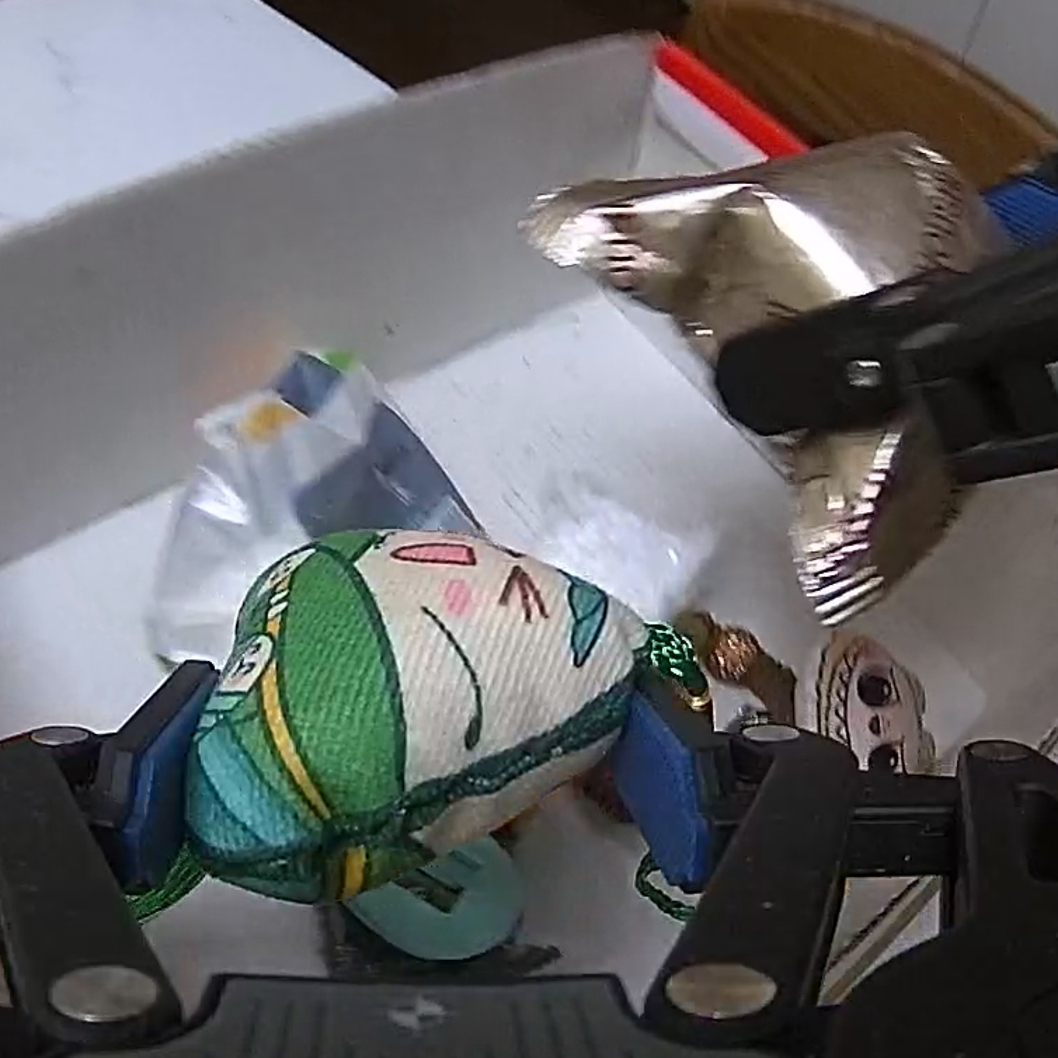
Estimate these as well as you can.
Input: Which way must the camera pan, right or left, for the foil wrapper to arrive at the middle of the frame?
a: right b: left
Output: a
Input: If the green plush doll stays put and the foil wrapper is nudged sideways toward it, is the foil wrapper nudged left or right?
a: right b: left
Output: b
